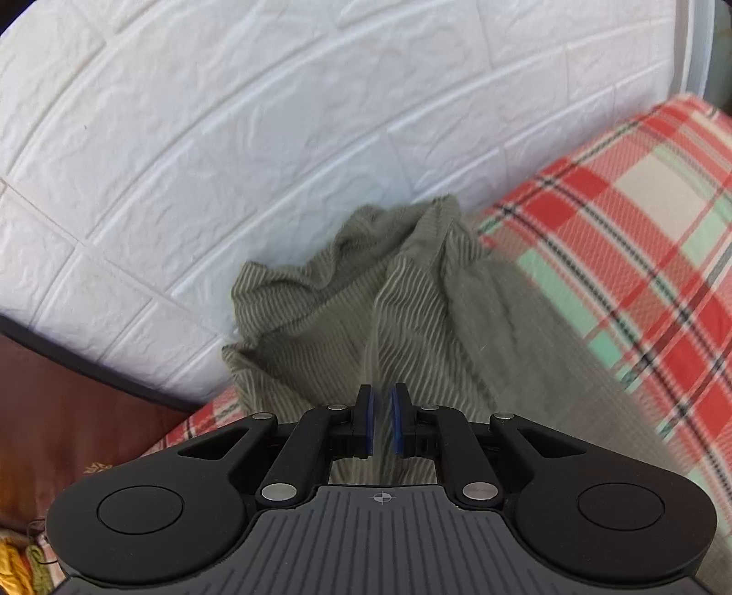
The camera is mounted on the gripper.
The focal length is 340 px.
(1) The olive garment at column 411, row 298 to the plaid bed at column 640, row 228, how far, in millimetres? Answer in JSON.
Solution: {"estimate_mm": 185}
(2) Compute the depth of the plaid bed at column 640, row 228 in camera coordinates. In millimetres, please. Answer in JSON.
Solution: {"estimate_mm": 196}
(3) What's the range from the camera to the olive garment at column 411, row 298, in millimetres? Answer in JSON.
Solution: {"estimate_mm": 208}
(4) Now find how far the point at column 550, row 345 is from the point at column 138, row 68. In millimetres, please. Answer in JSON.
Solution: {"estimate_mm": 282}
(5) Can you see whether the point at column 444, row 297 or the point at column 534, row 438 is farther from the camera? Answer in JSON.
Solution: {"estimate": "point at column 444, row 297"}
